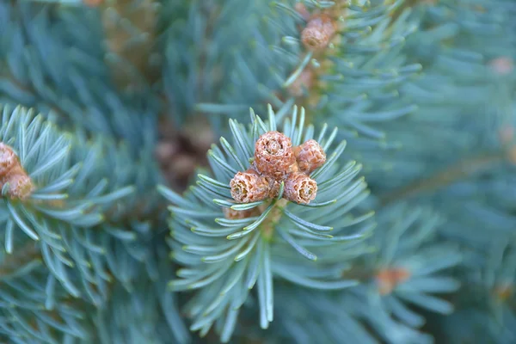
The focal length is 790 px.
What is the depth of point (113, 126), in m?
0.253
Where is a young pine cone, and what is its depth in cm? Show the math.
Position in the image: (274, 155)
Edges: (267, 132), (281, 178)
Size in the image = sqrt((281 - 267)^2 + (178 - 132)^2) = 48 px
Physical size ≈ 1.1 cm
Distance from the camera = focal length * physical size / size in the image = 790 * 1.1 / 48 = 18.1 cm
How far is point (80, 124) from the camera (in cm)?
24.2
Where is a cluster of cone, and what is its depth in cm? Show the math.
Position in the image: (279, 170)
Edges: (231, 188), (324, 153)
Size in the image = sqrt((324 - 231)^2 + (188 - 153)^2) = 99 px
Physical size ≈ 2.2 cm
Distance from the camera = focal length * physical size / size in the image = 790 * 2.2 / 99 = 17.6 cm
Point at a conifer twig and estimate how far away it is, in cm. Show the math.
Position in the image: (445, 176)
Edges: (381, 201), (505, 153)
Size in the image = sqrt((505 - 381)^2 + (201 - 153)^2) = 133 px
Physical size ≈ 4.5 cm
Distance from the camera = focal length * physical size / size in the image = 790 * 4.5 / 133 = 26.7 cm
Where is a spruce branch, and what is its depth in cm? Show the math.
Position in the image: (269, 223)
Edges: (187, 312), (341, 142)
Size in the image = sqrt((341 - 187)^2 + (312 - 142)^2) = 229 px
Physical size ≈ 5.6 cm
Distance from the camera = focal length * physical size / size in the image = 790 * 5.6 / 229 = 19.3 cm
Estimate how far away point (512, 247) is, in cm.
26.1
